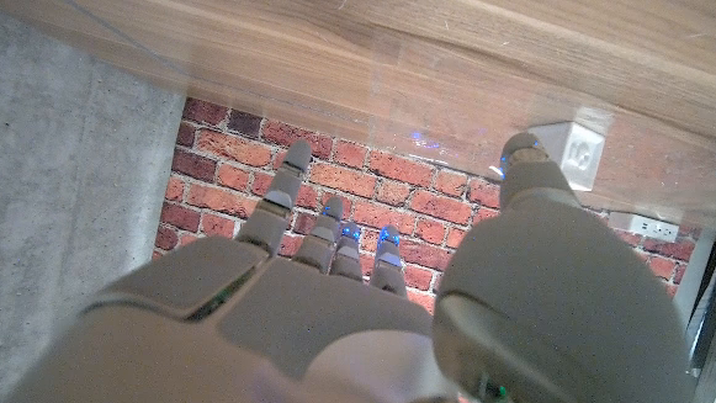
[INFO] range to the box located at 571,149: 10.6 inches
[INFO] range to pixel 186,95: 29.5 inches
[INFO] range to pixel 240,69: 15.7 inches
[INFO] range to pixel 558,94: 8.6 inches
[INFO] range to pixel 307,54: 11.2 inches
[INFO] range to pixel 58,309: 24.8 inches
